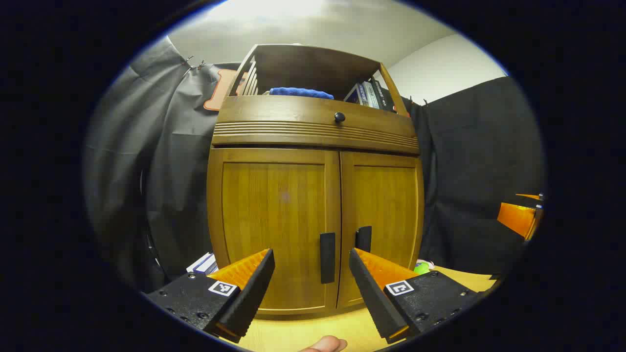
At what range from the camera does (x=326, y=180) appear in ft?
1.012

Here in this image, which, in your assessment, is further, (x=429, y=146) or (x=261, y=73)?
(x=429, y=146)

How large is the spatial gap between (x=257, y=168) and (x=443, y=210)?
108.4 centimetres

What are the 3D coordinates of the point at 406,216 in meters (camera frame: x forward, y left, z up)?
(0.342, -0.245, -0.113)

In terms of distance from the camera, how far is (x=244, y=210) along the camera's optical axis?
10.45 inches

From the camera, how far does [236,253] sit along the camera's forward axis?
24.8 cm

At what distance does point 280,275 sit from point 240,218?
0.159 m

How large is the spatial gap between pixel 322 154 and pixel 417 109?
48.31 inches

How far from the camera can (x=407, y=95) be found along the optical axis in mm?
1099

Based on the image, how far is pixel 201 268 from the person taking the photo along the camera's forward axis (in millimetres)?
250

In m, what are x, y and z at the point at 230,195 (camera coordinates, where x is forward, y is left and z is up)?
(0.261, 0.152, -0.037)

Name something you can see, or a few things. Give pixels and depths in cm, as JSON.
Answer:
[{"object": "wooden shoe cabinet", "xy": [313, 205], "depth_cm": 29.8}, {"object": "blue cloth", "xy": [301, 92], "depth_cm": 34.8}, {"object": "dark vertical handle", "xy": [327, 257], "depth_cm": 26.8}, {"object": "round knob", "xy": [339, 116], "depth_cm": 31.3}]

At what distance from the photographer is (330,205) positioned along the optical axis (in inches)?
11.97

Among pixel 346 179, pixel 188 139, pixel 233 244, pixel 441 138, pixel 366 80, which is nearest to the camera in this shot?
pixel 233 244

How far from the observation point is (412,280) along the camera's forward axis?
0.065m

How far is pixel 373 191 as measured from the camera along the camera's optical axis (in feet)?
1.077

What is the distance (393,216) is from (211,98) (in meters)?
0.907

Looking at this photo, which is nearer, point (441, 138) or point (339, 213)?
point (339, 213)
